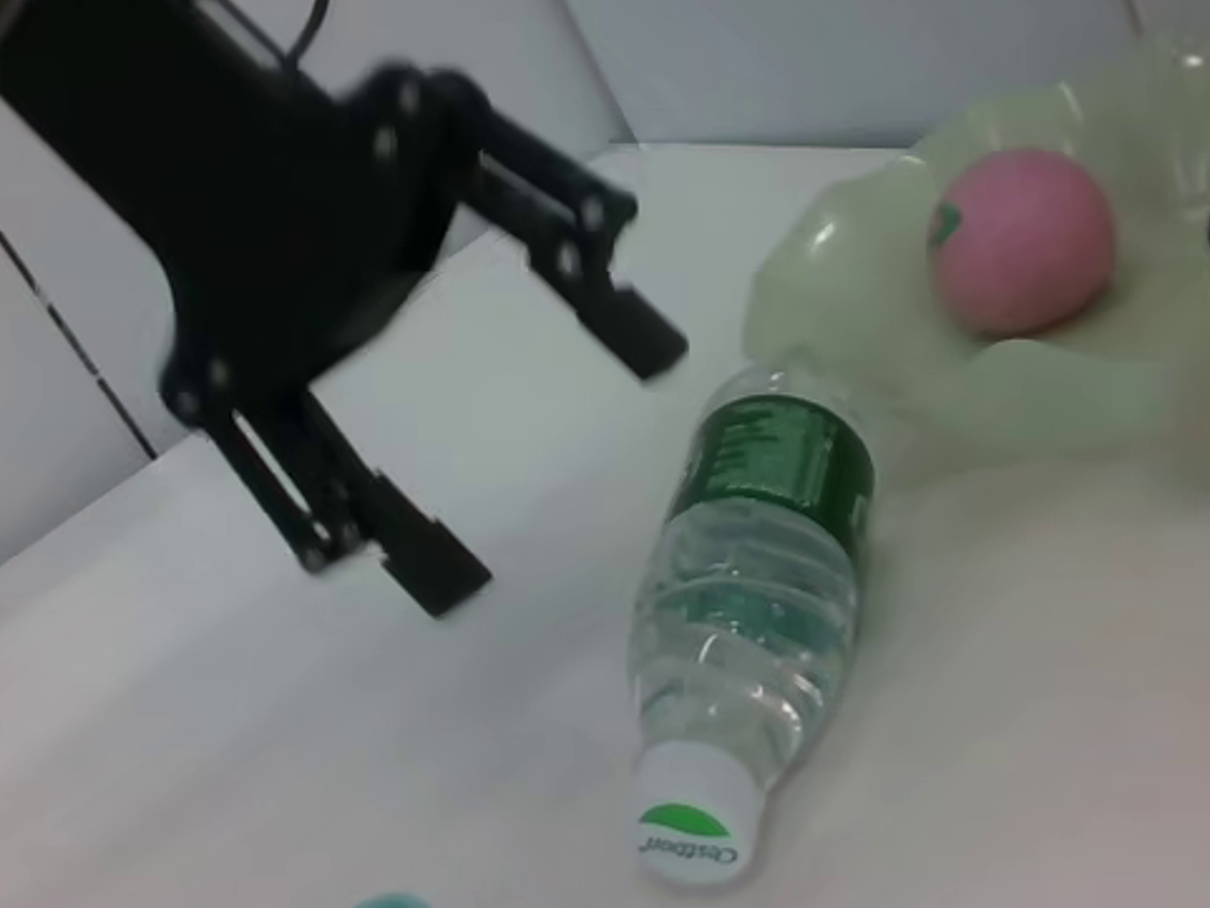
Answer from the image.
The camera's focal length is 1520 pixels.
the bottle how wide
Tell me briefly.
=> Probably around 2.3 inches.
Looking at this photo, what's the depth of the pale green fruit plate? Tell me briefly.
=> About 21.9 inches from the camera.
